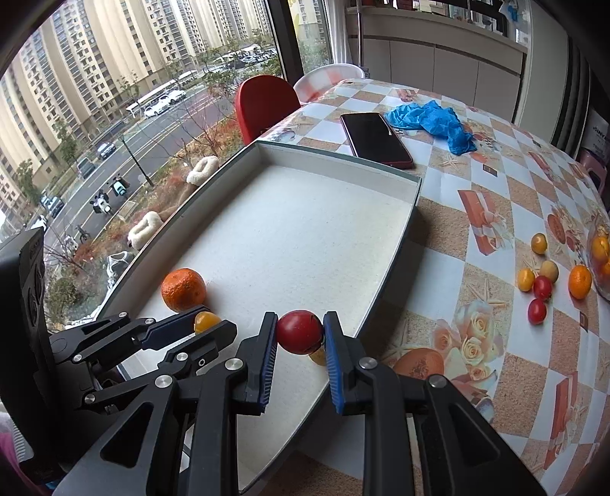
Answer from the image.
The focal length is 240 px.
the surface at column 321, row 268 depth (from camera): 0.20 metres.
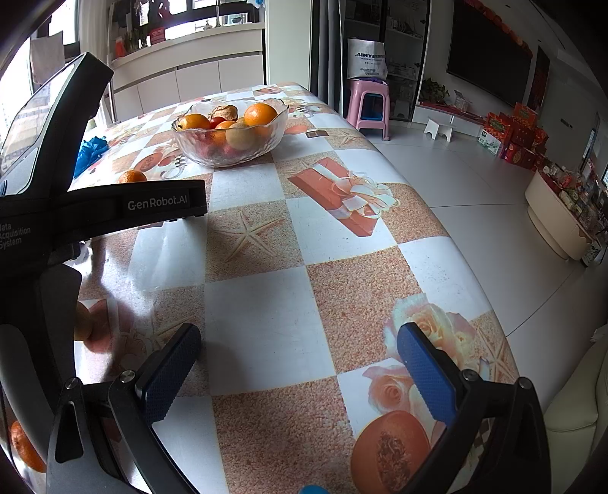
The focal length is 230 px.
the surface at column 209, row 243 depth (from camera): 0.15 metres.
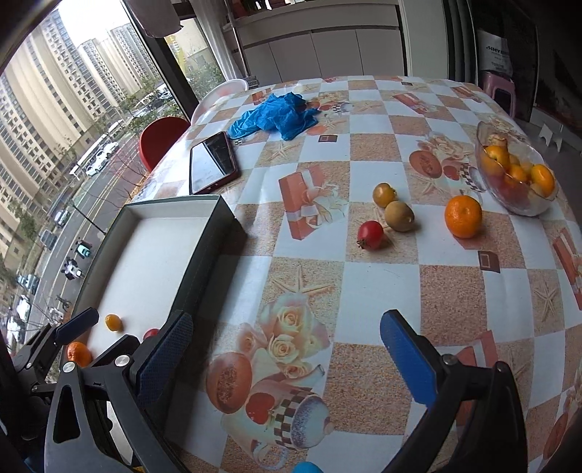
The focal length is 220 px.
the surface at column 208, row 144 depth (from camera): 0.35 metres.
